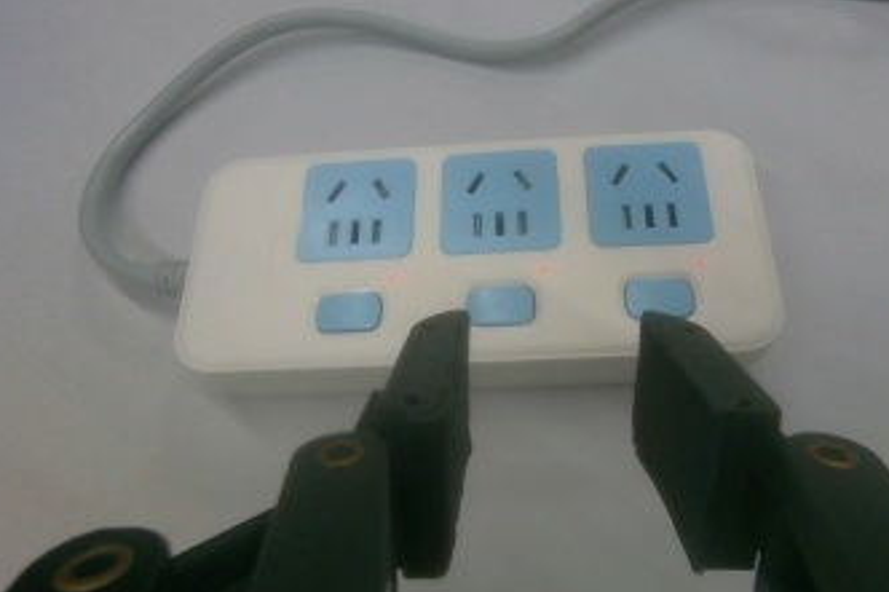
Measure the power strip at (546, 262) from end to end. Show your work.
Physical span ≈ 16.6 cm
Edge pixels: (185, 282), (770, 250)
Span in pixels = √((770 − 185)² + (282 − 250)²) = 586 px
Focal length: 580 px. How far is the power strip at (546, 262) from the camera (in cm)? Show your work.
Distance = focal length × physical span ÷ span in pixels = 580 × 16.6 ÷ 586 = 16.4 cm
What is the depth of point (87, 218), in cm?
20.0
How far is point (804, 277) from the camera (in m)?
0.186
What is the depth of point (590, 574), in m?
0.158
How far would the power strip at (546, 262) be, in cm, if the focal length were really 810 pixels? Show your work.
Distance = focal length × physical span ÷ span in pixels = 810 × 16.6 ÷ 586 = 22.9 cm
